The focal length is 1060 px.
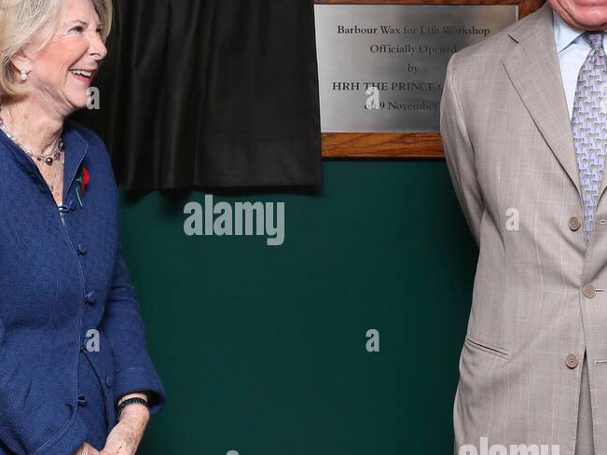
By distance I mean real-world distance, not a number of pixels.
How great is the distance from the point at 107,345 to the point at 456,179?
30.4 inches

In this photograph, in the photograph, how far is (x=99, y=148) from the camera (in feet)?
6.97

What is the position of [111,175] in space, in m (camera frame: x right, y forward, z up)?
(-0.38, 2.11, 0.10)

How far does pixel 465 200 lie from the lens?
216 centimetres

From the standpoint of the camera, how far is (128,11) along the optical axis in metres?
2.63

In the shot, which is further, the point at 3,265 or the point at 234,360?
the point at 234,360

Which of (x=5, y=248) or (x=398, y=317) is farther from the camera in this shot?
(x=398, y=317)

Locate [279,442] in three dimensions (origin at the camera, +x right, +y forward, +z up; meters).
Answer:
(-0.06, 2.74, -0.56)

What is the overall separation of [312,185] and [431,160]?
314 mm

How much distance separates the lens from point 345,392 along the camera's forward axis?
109 inches

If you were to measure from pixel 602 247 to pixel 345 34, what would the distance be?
1111mm

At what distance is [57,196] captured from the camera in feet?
6.35

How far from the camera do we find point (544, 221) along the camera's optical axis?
188 cm

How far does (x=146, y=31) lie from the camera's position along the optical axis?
8.65ft

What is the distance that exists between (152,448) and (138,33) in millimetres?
1054

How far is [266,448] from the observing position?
108 inches

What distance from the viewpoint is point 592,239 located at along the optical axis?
1.85 metres

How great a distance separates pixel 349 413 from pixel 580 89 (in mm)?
1150

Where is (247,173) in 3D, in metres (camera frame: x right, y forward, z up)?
(-0.14, 2.67, 0.13)

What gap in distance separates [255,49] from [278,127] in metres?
0.20

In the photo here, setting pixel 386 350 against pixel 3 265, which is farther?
pixel 386 350
